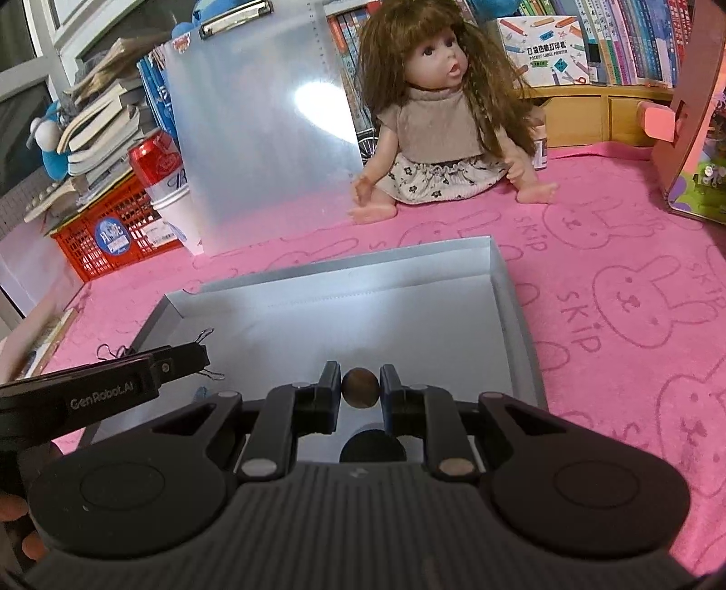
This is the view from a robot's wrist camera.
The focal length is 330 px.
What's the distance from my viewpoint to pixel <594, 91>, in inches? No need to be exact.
It's about 12 inches away.

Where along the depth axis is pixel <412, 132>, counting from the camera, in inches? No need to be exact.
I'd say 13 inches.

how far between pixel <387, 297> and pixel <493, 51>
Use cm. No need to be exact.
approx 28 centimeters

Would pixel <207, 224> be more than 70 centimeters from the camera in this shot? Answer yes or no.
No.

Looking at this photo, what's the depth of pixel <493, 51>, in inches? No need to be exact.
It's roughly 11 inches from the lens.

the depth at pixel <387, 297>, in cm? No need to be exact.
It's roughly 25 centimeters from the lens.

